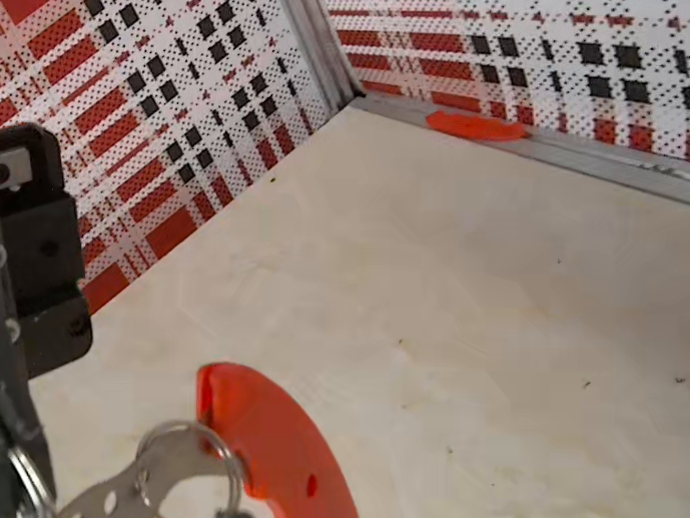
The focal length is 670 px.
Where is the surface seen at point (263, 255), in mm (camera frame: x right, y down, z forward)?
(-87, -4, 732)

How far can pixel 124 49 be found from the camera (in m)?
0.746

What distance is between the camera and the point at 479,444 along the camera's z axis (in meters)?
0.518

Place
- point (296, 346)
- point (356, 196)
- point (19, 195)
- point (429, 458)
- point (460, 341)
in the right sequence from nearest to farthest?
point (19, 195) → point (429, 458) → point (460, 341) → point (296, 346) → point (356, 196)

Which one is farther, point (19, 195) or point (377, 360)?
point (377, 360)

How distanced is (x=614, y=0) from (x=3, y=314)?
1.958 ft

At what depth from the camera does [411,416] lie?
546 millimetres

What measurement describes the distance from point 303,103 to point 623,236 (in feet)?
1.461

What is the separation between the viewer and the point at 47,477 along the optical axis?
114 millimetres

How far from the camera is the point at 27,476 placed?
0.366ft

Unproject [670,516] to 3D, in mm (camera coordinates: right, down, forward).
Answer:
(161, 127, 461)

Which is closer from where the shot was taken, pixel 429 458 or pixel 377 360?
pixel 429 458

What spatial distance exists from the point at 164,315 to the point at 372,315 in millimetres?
224

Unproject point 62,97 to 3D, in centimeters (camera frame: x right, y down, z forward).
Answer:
(-31.8, -17.4, 71.7)

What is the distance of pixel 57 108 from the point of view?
2.350ft

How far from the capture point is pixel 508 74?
752mm

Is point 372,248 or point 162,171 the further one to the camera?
point 162,171

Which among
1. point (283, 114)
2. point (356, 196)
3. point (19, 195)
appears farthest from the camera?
point (283, 114)

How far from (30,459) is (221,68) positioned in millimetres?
775

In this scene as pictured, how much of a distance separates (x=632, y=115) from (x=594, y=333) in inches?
9.02

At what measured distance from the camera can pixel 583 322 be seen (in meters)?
0.565

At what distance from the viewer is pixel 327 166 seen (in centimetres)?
81.0

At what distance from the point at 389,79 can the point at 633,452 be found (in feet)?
1.708
